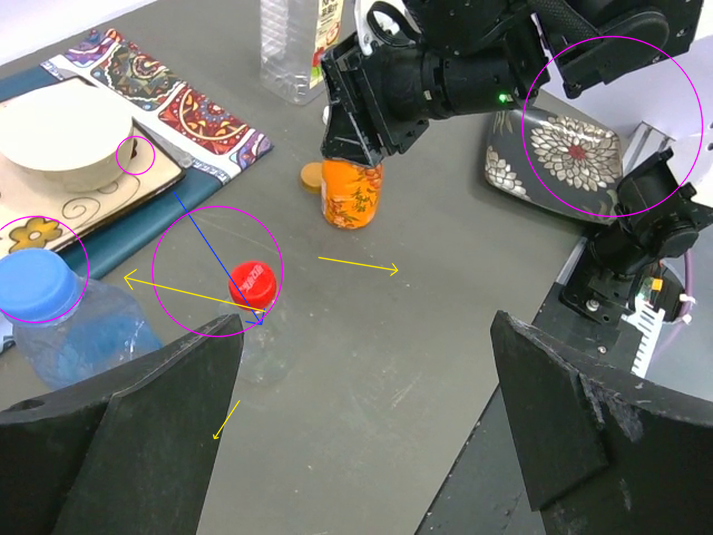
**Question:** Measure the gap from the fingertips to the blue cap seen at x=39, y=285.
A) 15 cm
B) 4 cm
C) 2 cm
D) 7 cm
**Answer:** A)

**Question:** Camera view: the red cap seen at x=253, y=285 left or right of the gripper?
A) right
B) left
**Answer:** B)

